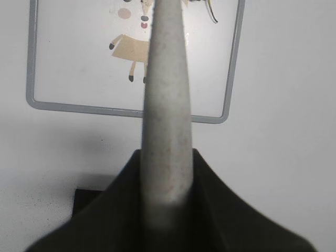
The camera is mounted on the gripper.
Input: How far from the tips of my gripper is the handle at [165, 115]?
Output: 4 centimeters
